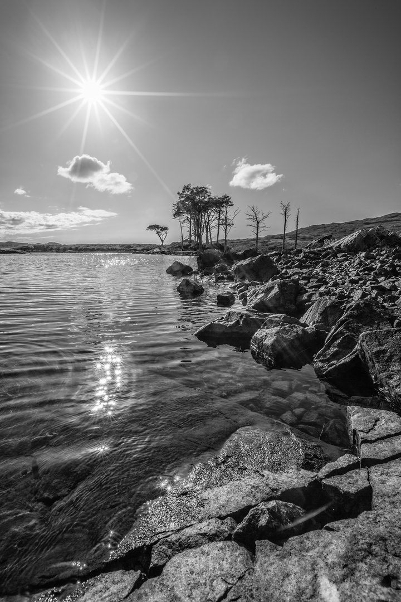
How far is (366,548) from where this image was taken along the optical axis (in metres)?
1.91

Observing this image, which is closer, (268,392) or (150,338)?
(268,392)

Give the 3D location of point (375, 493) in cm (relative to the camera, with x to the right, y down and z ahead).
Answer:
(164, 181, 248)

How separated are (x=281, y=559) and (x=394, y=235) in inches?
947

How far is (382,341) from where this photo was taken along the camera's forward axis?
4.99 m

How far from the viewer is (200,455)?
3676mm

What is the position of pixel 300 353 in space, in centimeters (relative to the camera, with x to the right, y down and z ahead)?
(264, 137, 697)

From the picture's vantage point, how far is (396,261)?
14188mm

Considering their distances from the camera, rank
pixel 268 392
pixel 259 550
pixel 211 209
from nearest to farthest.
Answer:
pixel 259 550 → pixel 268 392 → pixel 211 209

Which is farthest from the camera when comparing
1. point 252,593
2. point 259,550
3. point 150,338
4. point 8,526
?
point 150,338

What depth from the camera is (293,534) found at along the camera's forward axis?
90.8 inches

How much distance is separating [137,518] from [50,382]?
3.66 metres

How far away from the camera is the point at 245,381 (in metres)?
5.88

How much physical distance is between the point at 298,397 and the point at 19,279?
23595 millimetres

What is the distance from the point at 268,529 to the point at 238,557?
369 millimetres

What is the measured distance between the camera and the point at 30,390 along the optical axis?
200 inches

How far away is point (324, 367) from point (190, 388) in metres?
3.15

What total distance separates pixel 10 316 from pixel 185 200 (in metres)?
60.6

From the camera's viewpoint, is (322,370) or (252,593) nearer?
(252,593)

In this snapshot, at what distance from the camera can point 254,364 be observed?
6832 millimetres

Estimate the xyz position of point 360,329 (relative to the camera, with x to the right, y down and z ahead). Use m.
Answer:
(3.79, 0.68, 6.29)

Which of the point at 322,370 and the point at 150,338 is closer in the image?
the point at 322,370

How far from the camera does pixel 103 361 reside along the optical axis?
21.6 ft
